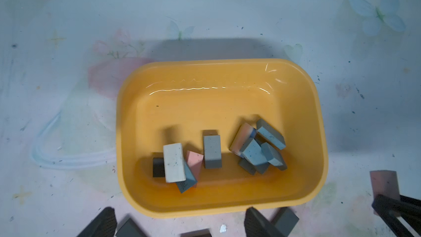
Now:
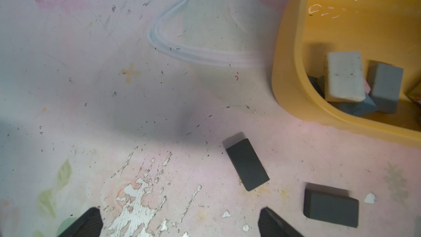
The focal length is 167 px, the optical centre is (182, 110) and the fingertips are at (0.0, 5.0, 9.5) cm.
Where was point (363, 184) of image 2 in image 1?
[217, 220]
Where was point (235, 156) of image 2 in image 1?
out of view
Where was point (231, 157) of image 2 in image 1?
out of view
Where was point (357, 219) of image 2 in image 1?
out of view
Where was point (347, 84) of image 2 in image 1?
[174, 171]
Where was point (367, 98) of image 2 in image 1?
[189, 175]
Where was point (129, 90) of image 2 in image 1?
[25, 211]
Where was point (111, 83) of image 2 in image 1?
[6, 210]
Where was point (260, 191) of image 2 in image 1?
out of view
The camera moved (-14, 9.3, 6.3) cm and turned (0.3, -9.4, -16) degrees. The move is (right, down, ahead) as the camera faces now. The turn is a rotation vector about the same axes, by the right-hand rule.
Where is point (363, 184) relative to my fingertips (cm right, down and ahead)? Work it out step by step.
Same point in image 1: (217, 220)
Lens distortion: small
Corrected for the turn = (217, 220) rotated by (-0.3, 9.4, 16) degrees = (213, 234)
Parallax in x = 213 − 363 = -150 px
Pixels from centre = 213 − 182 = 31 px
Depth = (focal length × move right − pixels from centre × move ahead) / parallax = (167 × (-14) − 31 × 6.3) / (-150) = (-2338 − 195.3) / (-150) = -2533.3 / (-150) = 16.9 cm
Right of the camera ≈ 18.5 cm
Down from the camera ≈ 7.0 cm
Offset = (right, down, depth) − fingertips = (18.5, 7.0, 16.9) − (0.0, 5.0, 9.5) = (18.5, 2.0, 7.4) cm
If I closed now, would that point be between the fingertips? no
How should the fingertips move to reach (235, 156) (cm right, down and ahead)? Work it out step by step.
Same point in image 1: out of view, so can't triangulate
Depth ≈ 17.5 cm
Right of the camera ≈ 5.6 cm
Down from the camera ≈ 4.5 cm
Offset = (right, down, depth) − fingertips = (5.6, 4.5, 17.5) − (0.0, 5.0, 9.5) = (5.6, -0.5, 8.0) cm
If I closed now, would that point be between the fingertips? no
